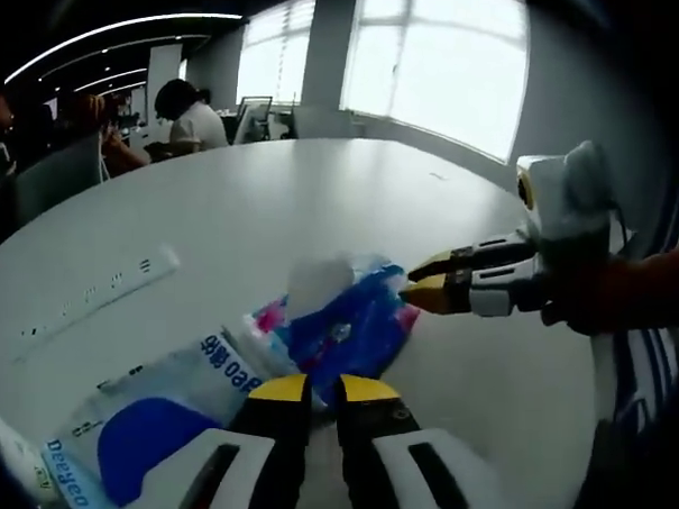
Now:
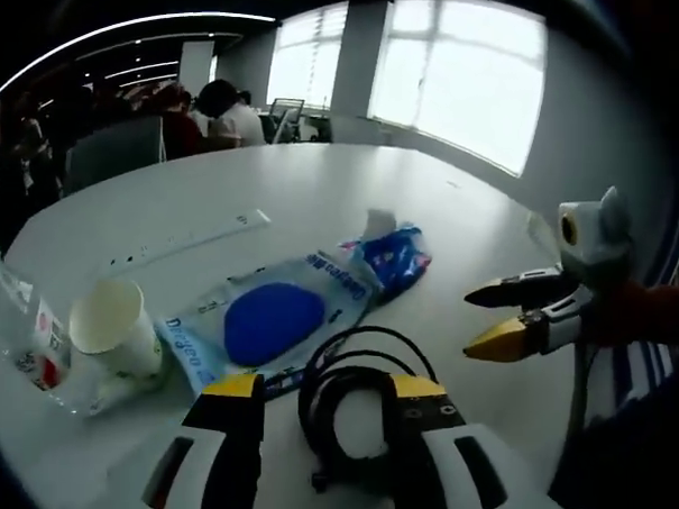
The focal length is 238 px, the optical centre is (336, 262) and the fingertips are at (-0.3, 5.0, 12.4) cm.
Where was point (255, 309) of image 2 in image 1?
[130, 434]
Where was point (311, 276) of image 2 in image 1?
[205, 385]
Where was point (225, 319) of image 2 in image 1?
[98, 447]
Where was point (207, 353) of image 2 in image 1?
[93, 489]
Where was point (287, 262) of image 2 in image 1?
[174, 354]
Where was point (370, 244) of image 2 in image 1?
[302, 323]
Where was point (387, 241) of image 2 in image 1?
[339, 305]
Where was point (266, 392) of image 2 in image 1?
out of view
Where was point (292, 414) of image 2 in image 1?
out of view
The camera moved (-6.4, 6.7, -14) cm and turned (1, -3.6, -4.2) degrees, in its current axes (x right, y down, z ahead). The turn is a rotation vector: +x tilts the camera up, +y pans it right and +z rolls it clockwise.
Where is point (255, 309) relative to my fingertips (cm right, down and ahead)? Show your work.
In image 1: (130, 434)
Lens distortion: too large to triangulate
Depth by eye ≈ 23.0 cm
Right of the camera ≈ -8.3 cm
Down from the camera ≈ 4.8 cm
Offset = (right, down, depth) − fingertips = (-8.3, 4.8, 23.0) − (-0.3, 5.0, 12.4) = (-8.0, -0.2, 10.6) cm
Would closing now pinch that exact spot? no
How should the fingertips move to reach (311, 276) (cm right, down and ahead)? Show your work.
In image 1: (205, 385)
Lens distortion: too large to triangulate
Depth by eye ≈ 28.0 cm
Right of the camera = (x − centre x) × depth / focal length = (311 − 336) × 28.0 / 238 = -2.9 cm
Down from the camera = (y − centre y) × depth / focal length = (276 − 262) × 28.0 / 238 = 1.6 cm
Offset = (right, down, depth) − fingertips = (-2.9, 1.6, 28.0) − (-0.3, 5.0, 12.4) = (-2.6, -3.4, 15.6) cm
Would closing now pinch that exact spot? no
